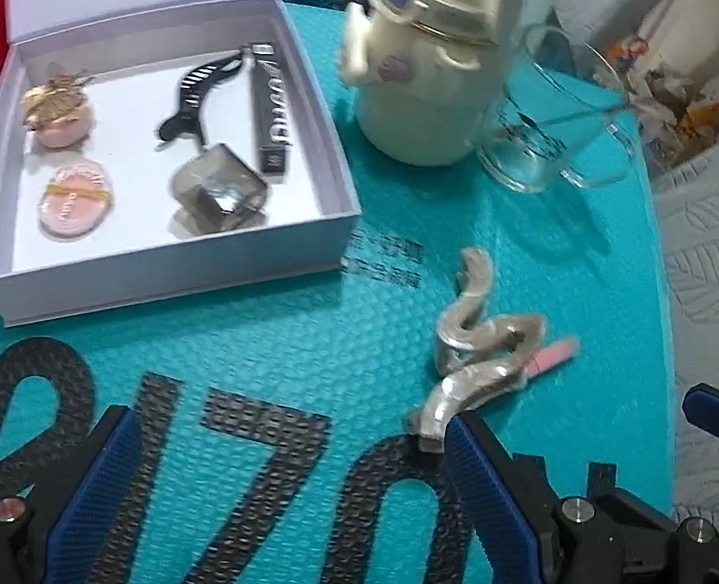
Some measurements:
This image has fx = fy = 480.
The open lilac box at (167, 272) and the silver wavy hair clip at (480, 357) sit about 17.6 centimeters from each other.
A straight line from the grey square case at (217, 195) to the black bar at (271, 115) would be 8.1 centimeters long.
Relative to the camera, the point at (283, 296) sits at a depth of 28.2 centimeters.
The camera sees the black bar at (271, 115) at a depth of 30.3 centimeters.
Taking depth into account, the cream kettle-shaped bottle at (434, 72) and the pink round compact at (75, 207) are 24.0 centimeters apart.
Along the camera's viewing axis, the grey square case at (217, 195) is 25.9 centimeters out.
